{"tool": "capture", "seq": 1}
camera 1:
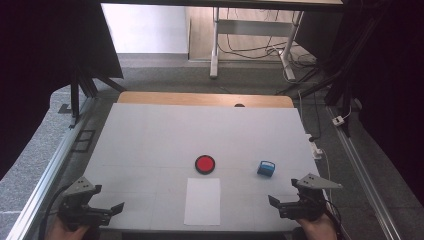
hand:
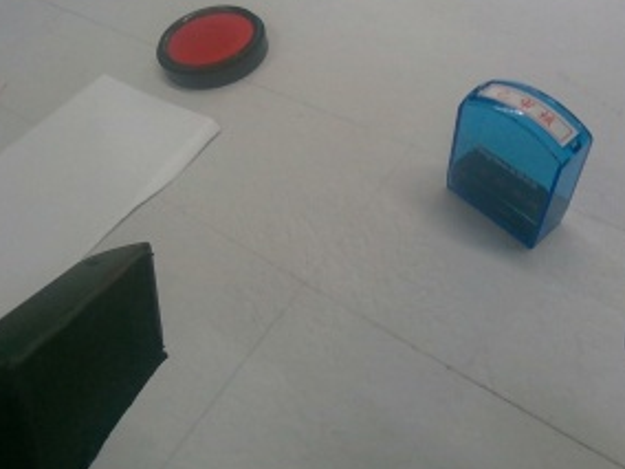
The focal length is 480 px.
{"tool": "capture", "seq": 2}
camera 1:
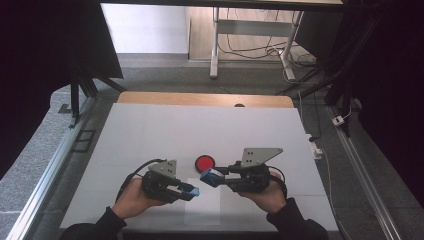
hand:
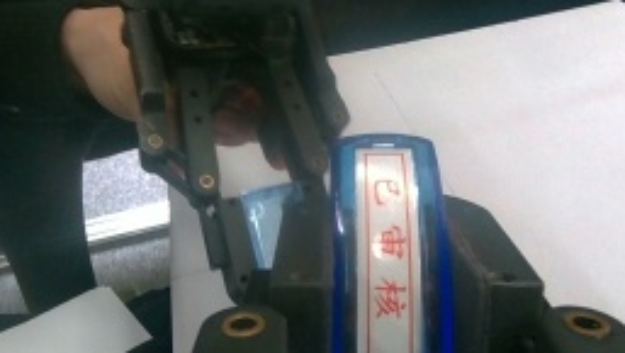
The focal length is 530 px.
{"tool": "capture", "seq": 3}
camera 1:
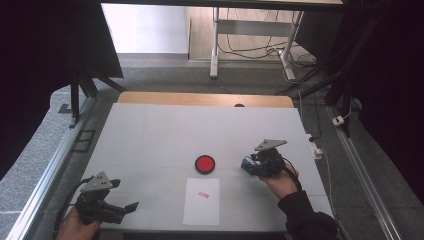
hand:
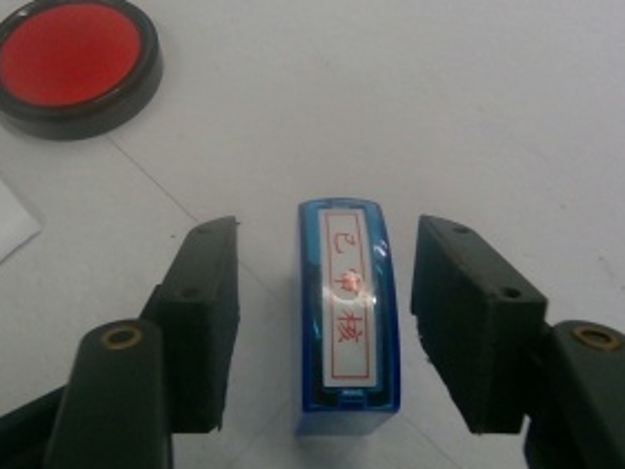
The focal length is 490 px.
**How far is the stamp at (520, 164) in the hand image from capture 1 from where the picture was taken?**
approx. 17.3 cm

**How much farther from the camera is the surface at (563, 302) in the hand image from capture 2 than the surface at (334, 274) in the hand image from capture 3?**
19.0 cm

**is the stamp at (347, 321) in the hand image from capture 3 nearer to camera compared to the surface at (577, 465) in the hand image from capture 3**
no

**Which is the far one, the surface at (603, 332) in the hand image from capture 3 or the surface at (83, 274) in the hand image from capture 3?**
the surface at (83, 274) in the hand image from capture 3

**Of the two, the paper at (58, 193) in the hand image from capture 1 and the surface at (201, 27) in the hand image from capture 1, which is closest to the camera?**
the paper at (58, 193) in the hand image from capture 1

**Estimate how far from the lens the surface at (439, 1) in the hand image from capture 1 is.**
approx. 30.8 cm

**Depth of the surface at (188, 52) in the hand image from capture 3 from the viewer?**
approx. 20.1 cm

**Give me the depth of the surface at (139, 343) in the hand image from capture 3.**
approx. 6.6 cm

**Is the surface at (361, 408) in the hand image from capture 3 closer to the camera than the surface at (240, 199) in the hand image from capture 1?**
yes

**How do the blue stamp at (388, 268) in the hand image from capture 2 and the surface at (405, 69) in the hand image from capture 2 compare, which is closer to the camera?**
the blue stamp at (388, 268) in the hand image from capture 2

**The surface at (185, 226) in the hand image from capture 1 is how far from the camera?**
approx. 24.0 cm

